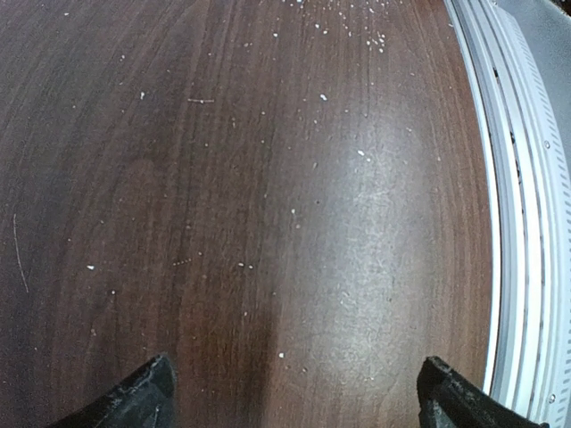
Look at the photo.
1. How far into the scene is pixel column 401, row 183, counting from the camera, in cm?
That's 20.4 centimetres.
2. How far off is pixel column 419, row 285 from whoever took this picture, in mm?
Looks like 189 millimetres.
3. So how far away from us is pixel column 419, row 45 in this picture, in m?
Approximately 0.248 metres.
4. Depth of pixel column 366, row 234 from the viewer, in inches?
It's 7.5 inches away.
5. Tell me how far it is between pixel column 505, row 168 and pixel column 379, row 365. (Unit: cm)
I'd say 21.4 centimetres.
